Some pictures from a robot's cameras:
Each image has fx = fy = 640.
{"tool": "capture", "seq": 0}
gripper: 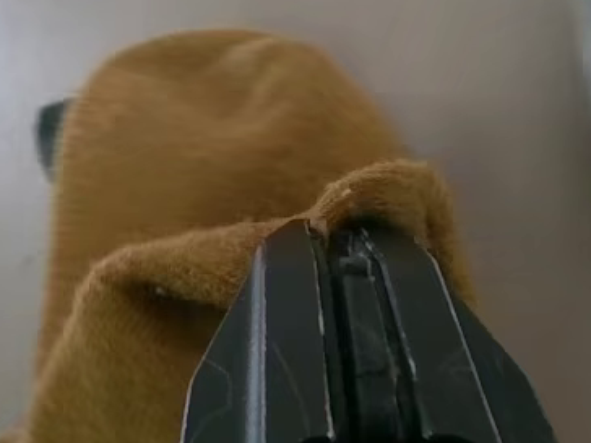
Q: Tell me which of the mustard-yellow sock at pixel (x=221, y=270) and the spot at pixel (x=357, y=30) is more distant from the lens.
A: spot at pixel (x=357, y=30)
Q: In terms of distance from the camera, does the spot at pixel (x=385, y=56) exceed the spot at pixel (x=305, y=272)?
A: yes
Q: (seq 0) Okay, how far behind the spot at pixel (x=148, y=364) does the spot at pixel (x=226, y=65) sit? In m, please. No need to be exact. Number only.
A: 0.04
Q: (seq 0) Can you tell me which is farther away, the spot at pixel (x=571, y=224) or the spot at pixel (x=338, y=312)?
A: spot at pixel (x=571, y=224)
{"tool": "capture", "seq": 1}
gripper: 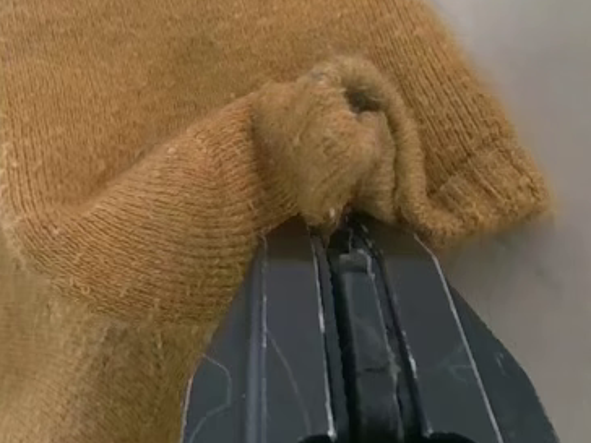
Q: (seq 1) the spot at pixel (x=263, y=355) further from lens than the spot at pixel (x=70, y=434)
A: no
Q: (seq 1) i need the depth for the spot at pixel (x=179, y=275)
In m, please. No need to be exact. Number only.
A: 0.09
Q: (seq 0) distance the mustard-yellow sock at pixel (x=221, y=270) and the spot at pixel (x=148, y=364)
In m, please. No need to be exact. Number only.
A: 0.02
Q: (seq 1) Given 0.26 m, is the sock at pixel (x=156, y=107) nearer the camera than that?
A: yes
